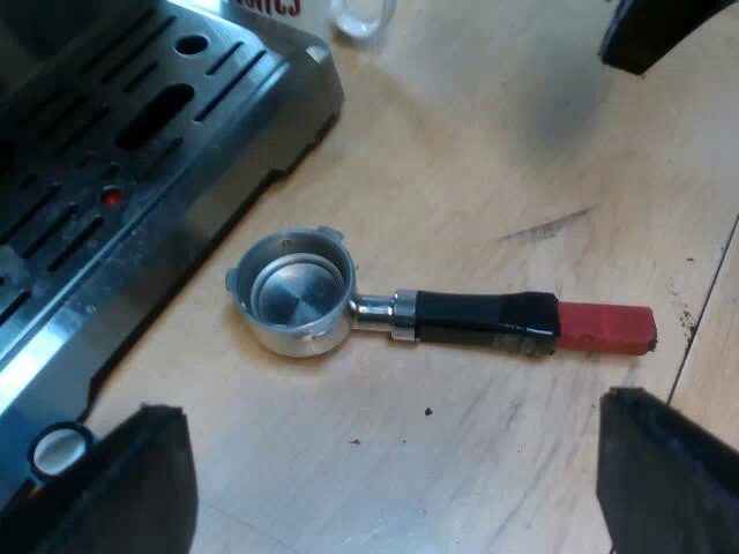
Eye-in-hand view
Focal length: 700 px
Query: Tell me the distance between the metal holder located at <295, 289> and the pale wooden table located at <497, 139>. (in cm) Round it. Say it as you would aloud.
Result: eighteen centimetres
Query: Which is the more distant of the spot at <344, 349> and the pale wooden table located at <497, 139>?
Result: the pale wooden table located at <497, 139>
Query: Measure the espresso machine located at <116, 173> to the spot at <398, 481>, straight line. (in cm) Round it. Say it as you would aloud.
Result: twenty-one centimetres
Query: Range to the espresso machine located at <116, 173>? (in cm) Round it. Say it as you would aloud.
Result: thirty-five centimetres
